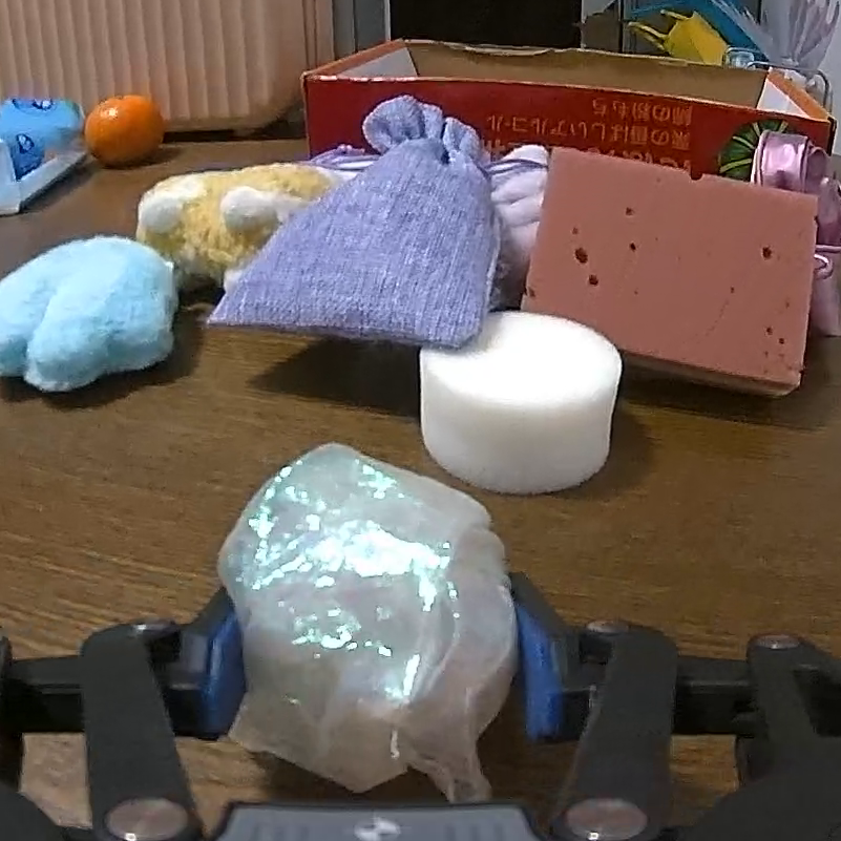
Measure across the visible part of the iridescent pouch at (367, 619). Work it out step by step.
Physical span ≈ 4.2 cm
Edges: (235, 607), (515, 634)
Span in pixels = √((515 − 235)² + (634 − 607)²) = 281 px
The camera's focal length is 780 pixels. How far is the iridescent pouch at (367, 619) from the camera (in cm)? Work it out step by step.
Distance = focal length × physical span / span in pixels = 780 × 4.2 / 281 = 11.7 cm
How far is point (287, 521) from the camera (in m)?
0.12
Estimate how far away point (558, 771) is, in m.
0.14
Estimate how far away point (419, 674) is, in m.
0.10
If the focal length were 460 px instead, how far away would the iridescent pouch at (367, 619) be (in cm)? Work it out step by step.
Distance = focal length × physical span / span in pixels = 460 × 4.2 / 281 = 6.9 cm
